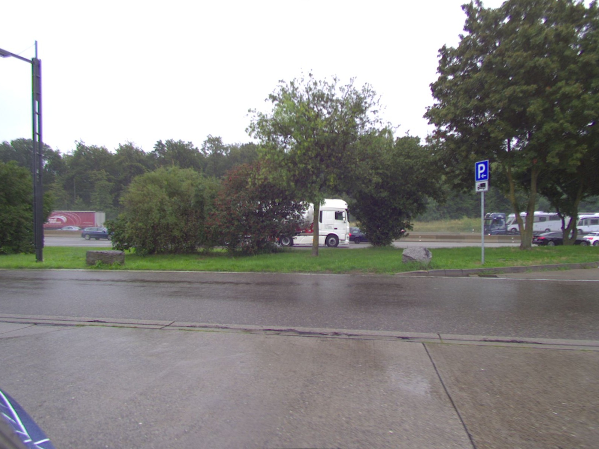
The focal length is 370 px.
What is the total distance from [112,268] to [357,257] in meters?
9.07

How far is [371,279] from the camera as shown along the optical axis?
11.3 meters

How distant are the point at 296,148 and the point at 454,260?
21.5 ft

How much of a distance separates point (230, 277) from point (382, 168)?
9109 mm

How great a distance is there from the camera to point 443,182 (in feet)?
61.6

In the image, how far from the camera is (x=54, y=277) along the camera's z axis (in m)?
12.0

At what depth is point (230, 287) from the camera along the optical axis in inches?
625

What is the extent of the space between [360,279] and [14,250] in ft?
66.3

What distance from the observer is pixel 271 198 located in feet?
54.2

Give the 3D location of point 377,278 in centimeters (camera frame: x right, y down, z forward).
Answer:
(206, 140, 986)

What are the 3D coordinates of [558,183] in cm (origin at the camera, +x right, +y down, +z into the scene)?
(1234, -190, 1752)

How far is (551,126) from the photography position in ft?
40.8

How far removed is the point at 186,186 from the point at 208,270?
5072 millimetres

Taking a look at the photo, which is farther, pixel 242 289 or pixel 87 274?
pixel 242 289

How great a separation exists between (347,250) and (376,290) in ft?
8.05

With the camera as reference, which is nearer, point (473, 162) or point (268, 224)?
point (473, 162)

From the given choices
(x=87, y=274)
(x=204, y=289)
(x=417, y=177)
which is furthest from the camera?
(x=417, y=177)

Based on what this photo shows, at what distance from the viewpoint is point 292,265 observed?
500 inches

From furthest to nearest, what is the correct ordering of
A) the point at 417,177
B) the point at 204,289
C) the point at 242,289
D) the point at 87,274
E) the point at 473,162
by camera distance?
the point at 417,177, the point at 204,289, the point at 242,289, the point at 473,162, the point at 87,274

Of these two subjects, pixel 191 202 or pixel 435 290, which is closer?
pixel 435 290

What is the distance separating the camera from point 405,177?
17514mm

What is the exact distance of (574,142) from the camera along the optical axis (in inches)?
496

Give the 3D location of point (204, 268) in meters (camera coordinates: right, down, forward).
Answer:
(-3.24, 1.48, 12.88)
